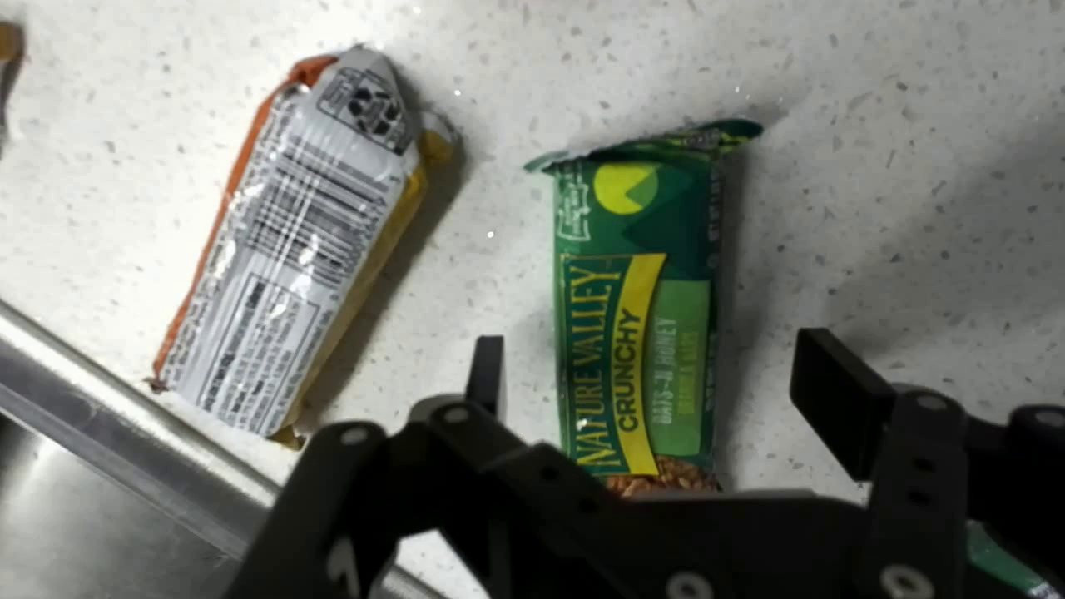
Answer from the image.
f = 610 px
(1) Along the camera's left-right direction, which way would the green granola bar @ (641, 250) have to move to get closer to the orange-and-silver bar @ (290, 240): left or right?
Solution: Left
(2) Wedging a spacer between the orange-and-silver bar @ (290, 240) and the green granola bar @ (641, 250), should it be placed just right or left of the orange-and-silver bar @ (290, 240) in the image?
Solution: Right
